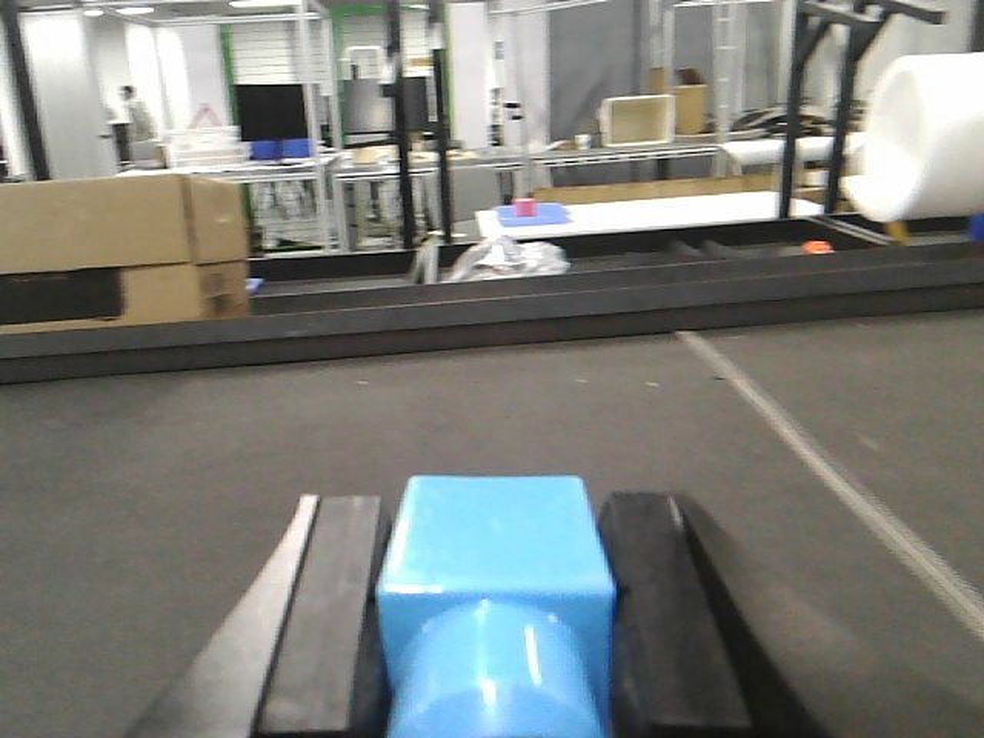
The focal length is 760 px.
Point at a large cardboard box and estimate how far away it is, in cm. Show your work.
Pixel: (117, 249)
Endpoints: (117, 178), (126, 323)
Apparent size = √((126 - 117)² + (323 - 178)²) = 145 px
Actual size ≈ 20.2 cm
Distance from the camera = focal length × actual size / apparent size = 760 × 20.2 / 145 = 105.9 cm
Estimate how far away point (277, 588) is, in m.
0.090
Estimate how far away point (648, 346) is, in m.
1.112
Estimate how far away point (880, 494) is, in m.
0.708
